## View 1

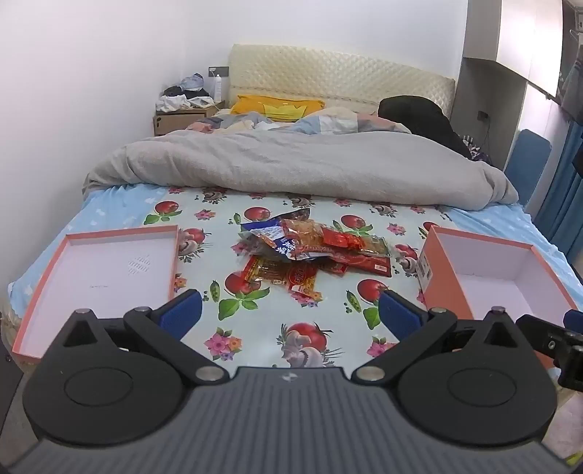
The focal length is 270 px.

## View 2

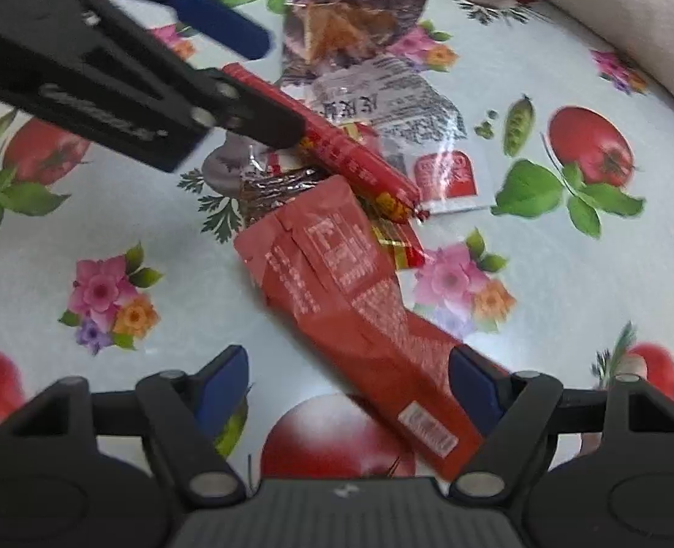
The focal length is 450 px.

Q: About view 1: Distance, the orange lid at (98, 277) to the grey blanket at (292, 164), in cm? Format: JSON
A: {"result_cm": 61.4}
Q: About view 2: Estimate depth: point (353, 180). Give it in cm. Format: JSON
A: {"result_cm": 21.3}
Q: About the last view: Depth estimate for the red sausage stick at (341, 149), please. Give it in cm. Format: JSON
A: {"result_cm": 21.3}
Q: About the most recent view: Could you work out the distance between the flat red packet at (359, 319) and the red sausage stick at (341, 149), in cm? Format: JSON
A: {"result_cm": 8.3}
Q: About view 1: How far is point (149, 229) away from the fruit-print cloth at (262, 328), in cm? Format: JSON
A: {"result_cm": 34.7}
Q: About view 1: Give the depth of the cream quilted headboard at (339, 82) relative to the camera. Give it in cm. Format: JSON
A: {"result_cm": 182.3}
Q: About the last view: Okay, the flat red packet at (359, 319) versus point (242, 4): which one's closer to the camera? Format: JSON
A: {"result": "flat red packet at (359, 319)"}
